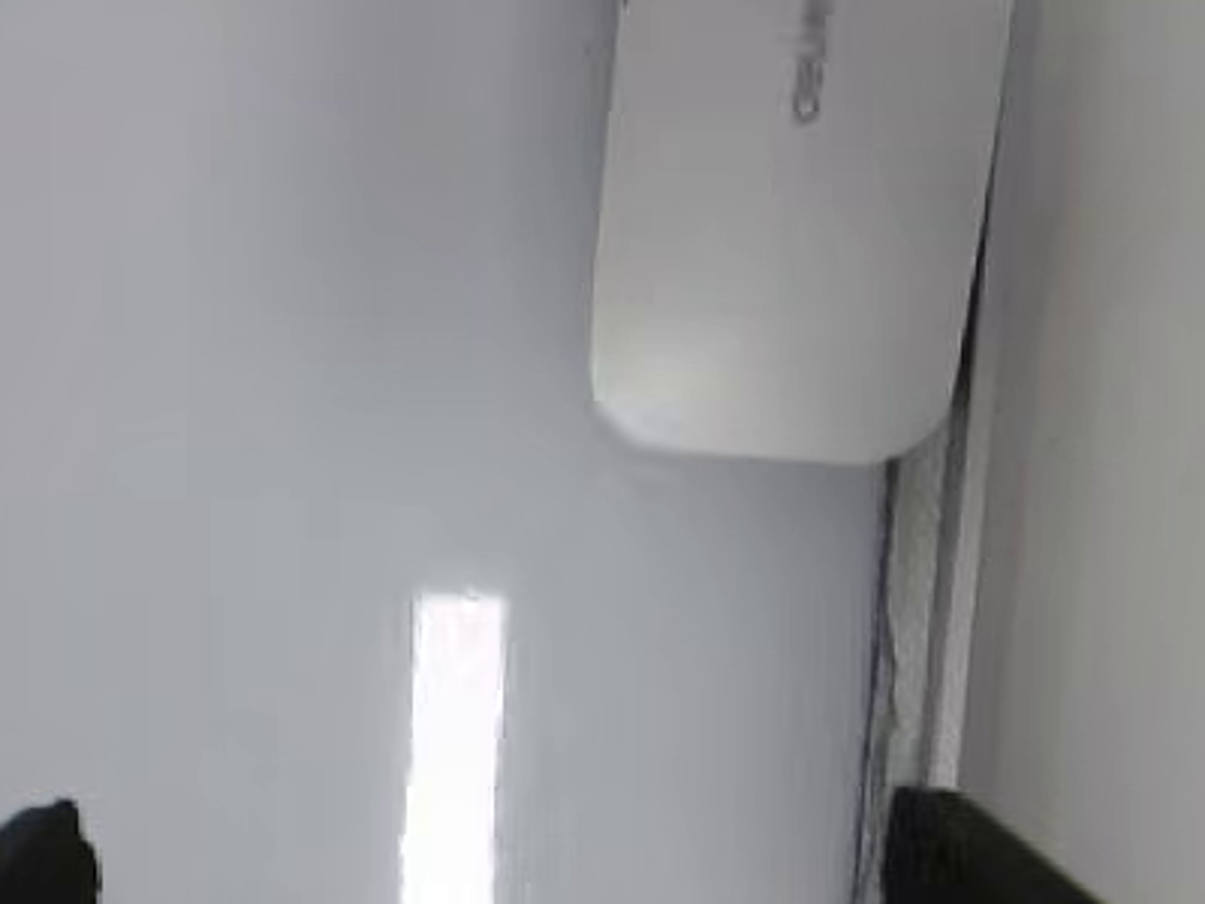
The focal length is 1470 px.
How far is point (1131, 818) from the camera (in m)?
0.294
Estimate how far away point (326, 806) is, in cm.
30.1
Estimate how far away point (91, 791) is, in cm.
30.4
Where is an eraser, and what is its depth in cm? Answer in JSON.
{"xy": [805, 179], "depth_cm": 23.8}
